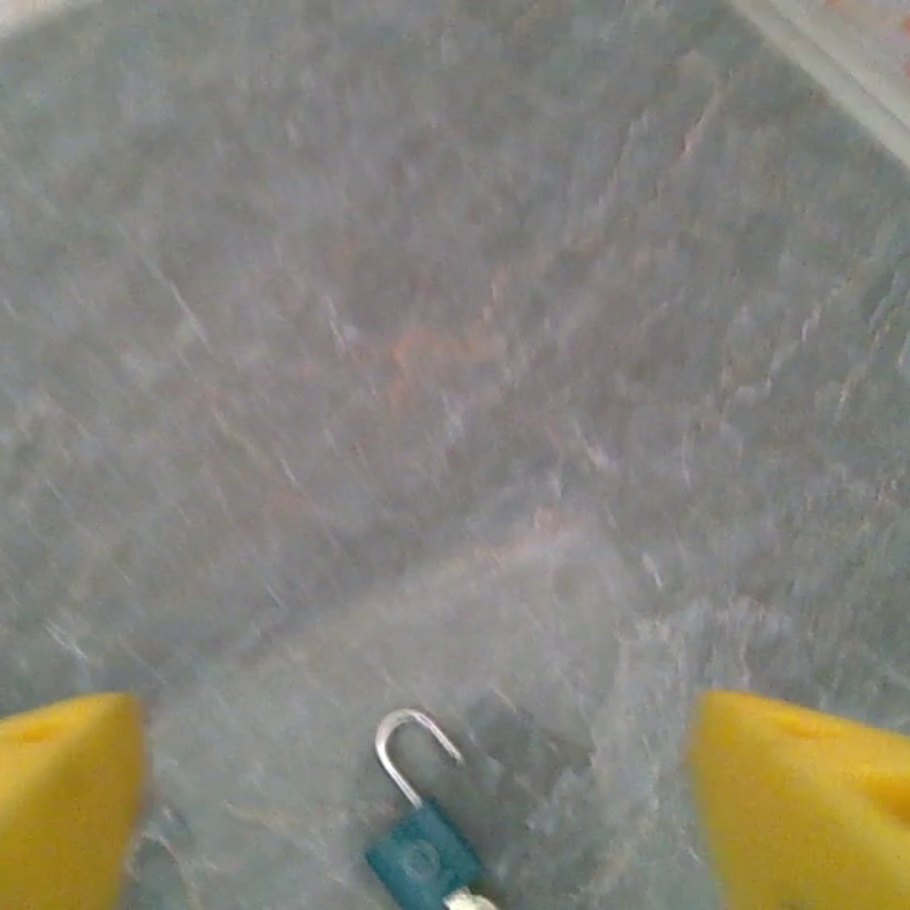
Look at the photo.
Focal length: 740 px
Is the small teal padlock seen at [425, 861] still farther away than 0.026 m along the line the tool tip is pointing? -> Yes
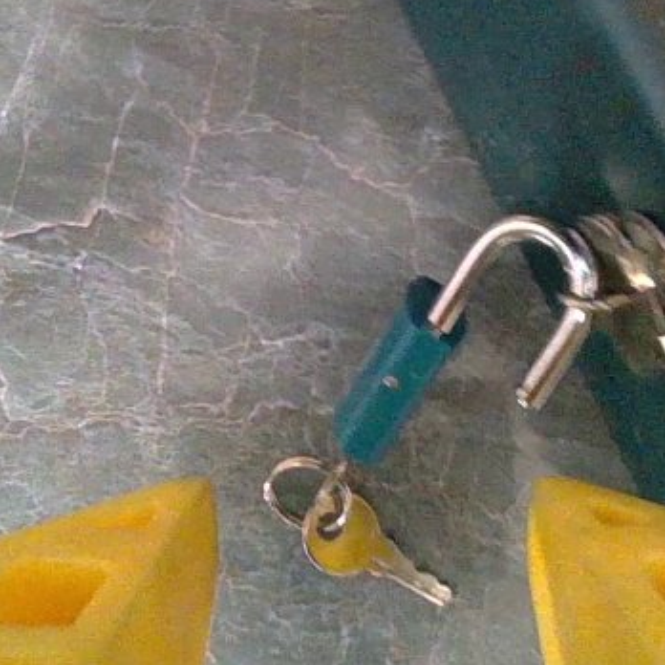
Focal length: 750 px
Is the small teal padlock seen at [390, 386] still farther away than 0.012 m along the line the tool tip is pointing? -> Yes
